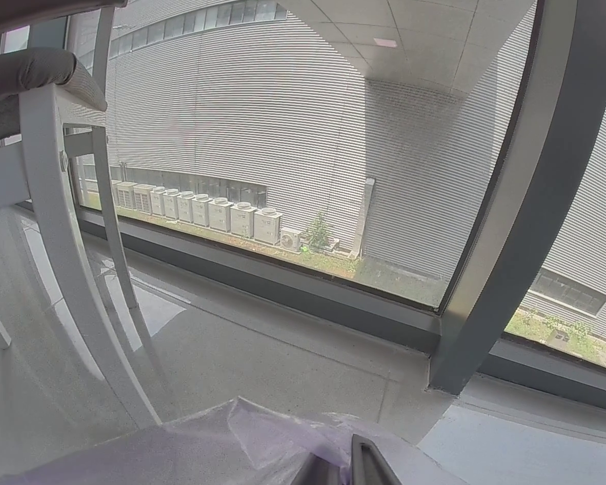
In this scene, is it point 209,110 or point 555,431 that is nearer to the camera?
point 555,431

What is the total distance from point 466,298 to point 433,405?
0.20 metres

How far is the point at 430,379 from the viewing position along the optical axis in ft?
1.35

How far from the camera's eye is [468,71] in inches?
14.76

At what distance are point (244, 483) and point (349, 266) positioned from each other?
1.520 ft

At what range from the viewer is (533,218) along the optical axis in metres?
0.26

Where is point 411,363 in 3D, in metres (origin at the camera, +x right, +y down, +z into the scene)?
(0.213, 0.235, 0.459)

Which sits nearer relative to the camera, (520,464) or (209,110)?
(520,464)

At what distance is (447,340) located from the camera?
40.0cm

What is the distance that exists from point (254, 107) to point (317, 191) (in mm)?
229

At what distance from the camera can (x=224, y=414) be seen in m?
0.33

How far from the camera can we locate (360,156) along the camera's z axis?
0.51m

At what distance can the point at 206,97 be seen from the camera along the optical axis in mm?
601

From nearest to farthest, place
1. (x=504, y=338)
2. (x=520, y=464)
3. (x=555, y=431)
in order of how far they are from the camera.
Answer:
(x=520, y=464)
(x=555, y=431)
(x=504, y=338)

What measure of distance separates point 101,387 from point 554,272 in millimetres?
876

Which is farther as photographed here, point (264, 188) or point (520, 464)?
point (264, 188)

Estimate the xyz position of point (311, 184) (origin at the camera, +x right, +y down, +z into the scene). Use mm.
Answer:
(16, -122, 570)

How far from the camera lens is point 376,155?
1.621 ft

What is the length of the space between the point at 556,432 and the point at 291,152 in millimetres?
791

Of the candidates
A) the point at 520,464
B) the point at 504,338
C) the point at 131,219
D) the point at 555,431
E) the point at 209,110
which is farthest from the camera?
the point at 131,219

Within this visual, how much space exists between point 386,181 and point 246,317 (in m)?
0.40

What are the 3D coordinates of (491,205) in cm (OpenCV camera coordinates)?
(31.3, -7.6, 38.8)

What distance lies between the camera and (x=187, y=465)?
0.779ft
